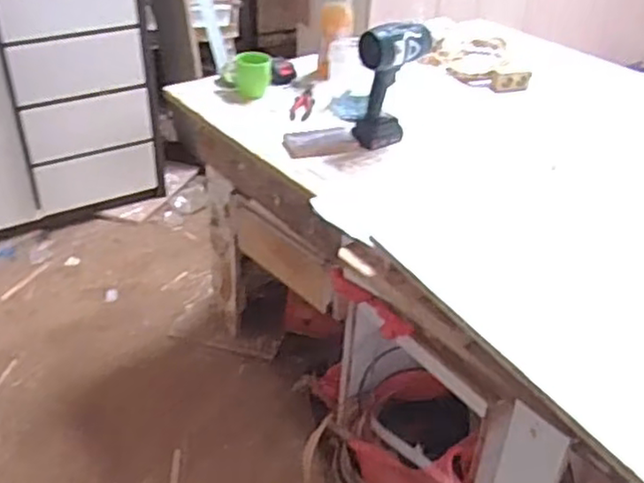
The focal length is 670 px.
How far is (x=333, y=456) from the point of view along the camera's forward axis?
5.876 ft

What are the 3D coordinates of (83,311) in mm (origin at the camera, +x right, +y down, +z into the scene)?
(-876, 258, 2457)

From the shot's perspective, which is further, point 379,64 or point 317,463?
point 317,463

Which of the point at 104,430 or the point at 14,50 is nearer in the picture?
the point at 104,430

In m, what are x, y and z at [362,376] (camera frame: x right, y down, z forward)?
(0.104, 0.349, 1.728)

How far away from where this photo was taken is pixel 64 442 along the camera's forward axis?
192.0cm

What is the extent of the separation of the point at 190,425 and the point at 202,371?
9.23 inches

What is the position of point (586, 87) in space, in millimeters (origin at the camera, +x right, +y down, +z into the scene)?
(758, -441, 1912)

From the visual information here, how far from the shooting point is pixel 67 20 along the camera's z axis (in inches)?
97.39

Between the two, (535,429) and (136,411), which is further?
(136,411)

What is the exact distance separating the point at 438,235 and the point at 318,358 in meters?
0.722

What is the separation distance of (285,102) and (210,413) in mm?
974

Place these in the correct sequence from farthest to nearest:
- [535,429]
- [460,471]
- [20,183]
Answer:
1. [20,183]
2. [460,471]
3. [535,429]

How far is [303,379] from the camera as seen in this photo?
2.117m

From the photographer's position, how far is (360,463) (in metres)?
1.699

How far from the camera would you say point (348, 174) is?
145.7 cm

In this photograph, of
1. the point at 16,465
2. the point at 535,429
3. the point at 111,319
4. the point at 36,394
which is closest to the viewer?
the point at 535,429

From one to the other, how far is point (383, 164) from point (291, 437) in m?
0.907

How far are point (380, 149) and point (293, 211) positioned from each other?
287 mm

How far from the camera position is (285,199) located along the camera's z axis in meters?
1.674

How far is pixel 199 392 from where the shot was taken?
2114mm

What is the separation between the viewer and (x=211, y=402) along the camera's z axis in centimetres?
208.0

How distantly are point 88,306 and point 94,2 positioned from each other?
1125 mm
